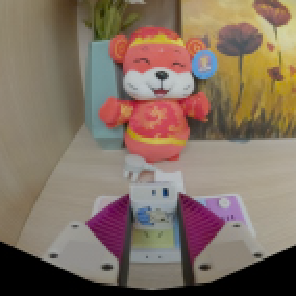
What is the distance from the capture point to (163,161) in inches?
12.77

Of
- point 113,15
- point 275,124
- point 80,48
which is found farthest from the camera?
point 80,48

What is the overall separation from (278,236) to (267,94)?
0.28 metres

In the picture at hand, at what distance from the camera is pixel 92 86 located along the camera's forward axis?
0.28m

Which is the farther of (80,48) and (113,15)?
(80,48)

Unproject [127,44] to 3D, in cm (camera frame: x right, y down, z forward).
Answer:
(-3.2, -15.8, 24.8)

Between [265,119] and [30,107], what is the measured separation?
17.70 inches

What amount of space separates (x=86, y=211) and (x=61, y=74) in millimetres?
259

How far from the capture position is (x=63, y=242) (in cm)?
8.2

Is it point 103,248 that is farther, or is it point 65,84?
point 65,84

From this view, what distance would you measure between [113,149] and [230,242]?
29.9 cm

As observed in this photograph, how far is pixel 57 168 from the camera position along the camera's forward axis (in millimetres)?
315

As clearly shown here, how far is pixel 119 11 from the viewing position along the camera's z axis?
0.23 metres

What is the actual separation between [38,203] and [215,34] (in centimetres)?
42.6

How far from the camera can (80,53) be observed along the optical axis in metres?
0.37

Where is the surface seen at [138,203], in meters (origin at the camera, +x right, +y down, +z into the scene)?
(-0.008, 0.046, 0.147)

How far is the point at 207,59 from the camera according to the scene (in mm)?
269

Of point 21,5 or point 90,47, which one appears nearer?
point 21,5

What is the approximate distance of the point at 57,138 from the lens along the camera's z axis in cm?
32.3

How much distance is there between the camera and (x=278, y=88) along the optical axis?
11.91 inches

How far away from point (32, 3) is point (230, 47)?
0.36 m

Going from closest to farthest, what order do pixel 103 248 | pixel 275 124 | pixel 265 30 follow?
pixel 103 248
pixel 265 30
pixel 275 124

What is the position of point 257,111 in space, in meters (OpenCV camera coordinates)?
(0.230, -0.070, 0.329)
